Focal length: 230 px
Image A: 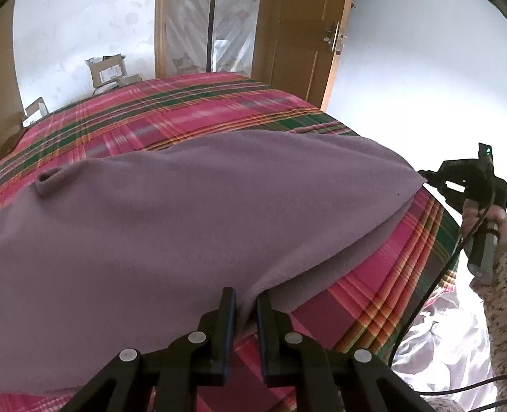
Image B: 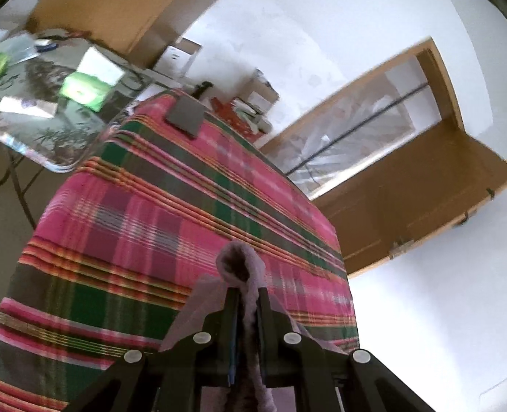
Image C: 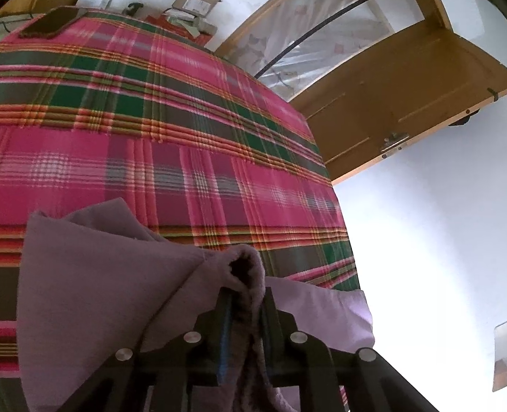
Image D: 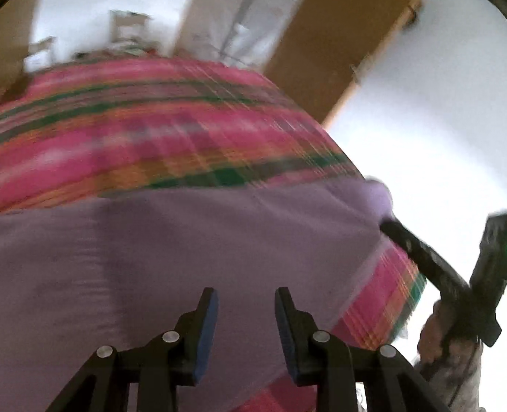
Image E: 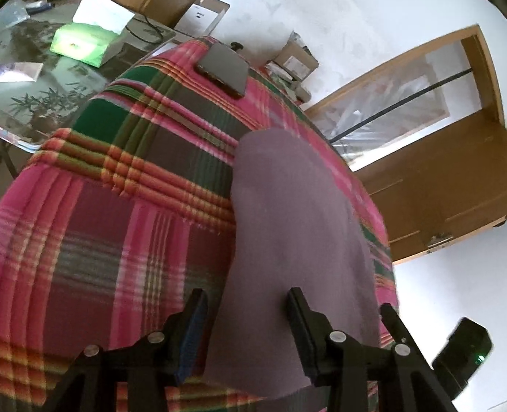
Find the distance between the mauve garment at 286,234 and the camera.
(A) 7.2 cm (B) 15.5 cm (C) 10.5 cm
B
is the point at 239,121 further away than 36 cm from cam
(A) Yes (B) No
B
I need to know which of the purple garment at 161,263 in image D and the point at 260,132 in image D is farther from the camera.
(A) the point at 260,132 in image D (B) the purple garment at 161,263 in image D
A
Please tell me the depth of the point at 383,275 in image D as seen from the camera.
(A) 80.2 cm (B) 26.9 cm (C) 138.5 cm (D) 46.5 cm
B
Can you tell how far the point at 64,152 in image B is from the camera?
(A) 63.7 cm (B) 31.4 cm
B
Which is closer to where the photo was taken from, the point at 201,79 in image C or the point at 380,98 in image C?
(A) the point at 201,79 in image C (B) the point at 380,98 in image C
A
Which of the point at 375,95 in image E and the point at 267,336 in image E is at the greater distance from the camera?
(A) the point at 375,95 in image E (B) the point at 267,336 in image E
A
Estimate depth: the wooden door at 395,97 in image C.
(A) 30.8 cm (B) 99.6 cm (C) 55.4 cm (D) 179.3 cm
B
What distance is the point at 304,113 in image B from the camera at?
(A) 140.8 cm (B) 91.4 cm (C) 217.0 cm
A
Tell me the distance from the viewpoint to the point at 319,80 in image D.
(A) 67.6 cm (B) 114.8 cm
B
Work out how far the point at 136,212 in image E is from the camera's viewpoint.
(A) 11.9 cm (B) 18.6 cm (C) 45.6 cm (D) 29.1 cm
A
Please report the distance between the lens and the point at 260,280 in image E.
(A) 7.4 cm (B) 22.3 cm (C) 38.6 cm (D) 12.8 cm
D
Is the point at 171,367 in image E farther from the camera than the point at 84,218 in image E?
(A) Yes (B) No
B
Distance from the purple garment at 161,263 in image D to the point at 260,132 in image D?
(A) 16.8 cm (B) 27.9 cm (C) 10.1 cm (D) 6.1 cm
B
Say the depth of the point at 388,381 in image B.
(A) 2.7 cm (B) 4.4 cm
B
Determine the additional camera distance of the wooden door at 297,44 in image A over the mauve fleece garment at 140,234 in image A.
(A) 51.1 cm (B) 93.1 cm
B
